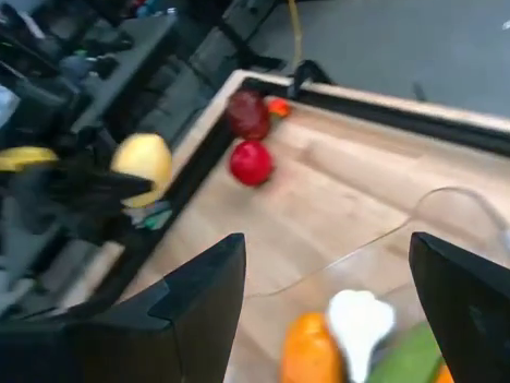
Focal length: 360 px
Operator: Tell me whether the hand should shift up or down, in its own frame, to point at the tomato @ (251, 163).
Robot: down
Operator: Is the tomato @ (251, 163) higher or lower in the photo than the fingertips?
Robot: higher
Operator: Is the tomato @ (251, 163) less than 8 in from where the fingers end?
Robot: no
